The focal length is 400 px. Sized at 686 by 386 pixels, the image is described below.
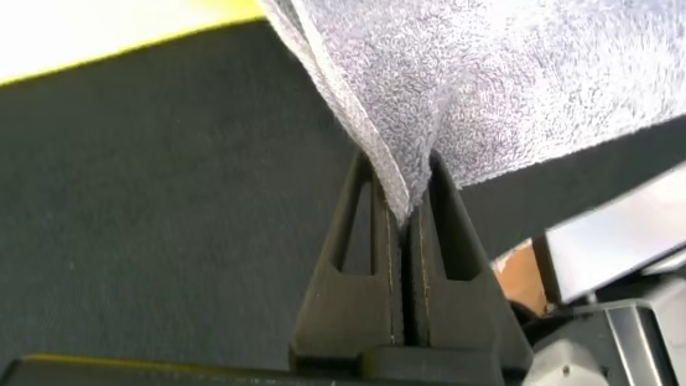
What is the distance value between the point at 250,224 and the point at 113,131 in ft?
0.30

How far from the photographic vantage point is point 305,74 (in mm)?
246

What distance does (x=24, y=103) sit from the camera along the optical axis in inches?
8.03

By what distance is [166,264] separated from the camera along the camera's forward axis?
23.2 cm

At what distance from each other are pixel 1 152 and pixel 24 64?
4.6 centimetres

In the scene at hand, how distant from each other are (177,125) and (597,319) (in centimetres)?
37.8

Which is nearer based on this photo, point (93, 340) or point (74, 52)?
point (74, 52)

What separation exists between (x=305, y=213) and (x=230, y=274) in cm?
5.8

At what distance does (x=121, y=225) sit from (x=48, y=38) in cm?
10.1

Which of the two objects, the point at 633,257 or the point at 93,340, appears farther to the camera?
the point at 633,257

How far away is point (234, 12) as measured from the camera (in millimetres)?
222

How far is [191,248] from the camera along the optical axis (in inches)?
9.28

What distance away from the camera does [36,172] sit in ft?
0.68

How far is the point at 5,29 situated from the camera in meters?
0.19

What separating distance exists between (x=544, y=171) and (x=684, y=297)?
18.6cm

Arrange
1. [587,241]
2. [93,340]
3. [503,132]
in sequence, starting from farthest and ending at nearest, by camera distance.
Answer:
[587,241] → [93,340] → [503,132]

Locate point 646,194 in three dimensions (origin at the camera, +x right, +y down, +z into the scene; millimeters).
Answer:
(279, 2, 360)

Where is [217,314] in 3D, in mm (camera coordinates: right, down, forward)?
(-77, 74, 244)

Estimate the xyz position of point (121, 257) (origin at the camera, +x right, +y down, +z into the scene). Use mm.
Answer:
(-124, 36, 225)

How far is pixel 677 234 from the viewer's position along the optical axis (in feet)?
1.25

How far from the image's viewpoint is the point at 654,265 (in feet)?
1.24

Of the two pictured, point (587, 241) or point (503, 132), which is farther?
point (587, 241)

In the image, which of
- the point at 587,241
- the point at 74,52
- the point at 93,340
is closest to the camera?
the point at 74,52
